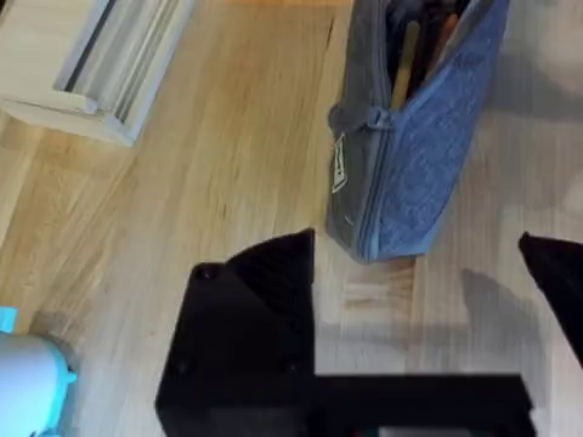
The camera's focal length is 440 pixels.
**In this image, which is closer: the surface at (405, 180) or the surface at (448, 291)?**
surface at (405, 180)

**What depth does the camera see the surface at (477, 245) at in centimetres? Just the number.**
30.6

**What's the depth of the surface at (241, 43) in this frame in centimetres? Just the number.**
39.0

